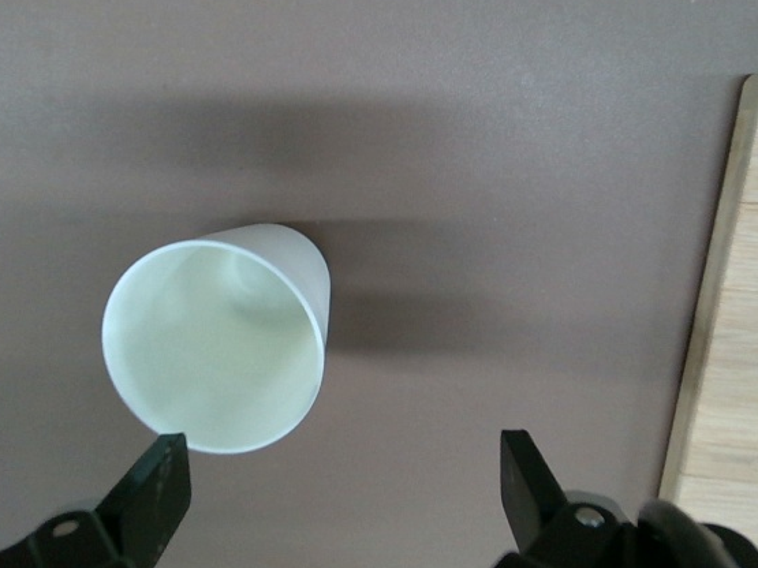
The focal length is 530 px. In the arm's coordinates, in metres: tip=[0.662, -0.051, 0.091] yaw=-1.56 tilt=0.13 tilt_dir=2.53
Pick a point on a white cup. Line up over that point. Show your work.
White cup: at (219, 359)
Where the gripper would land: (369, 327)
Offset right in the image ≈ -0.060 m
Offset up in the image ≈ 0.001 m
Image right, in the arm's axes = (cos(yaw), sin(yaw)) = (cos(-1.56), sin(-1.56)) = (0.011, -1.000)
Image up, in the arm's axes = (-sin(yaw), cos(yaw)) = (1.000, 0.011)
Move = offset right × image right + offset up × image up = -0.060 × (0.011, -1.000) + 0.001 × (1.000, 0.011) = (0.000, 0.060) m
Goal = tip + move = (0.662, -0.051) + (0.000, 0.060) = (0.662, 0.009) m
Length of the move = √(0.000² + 0.060²) = 0.060 m
Lined up already (within 0.02 m)? 0.060 ≥ 0.02, so no
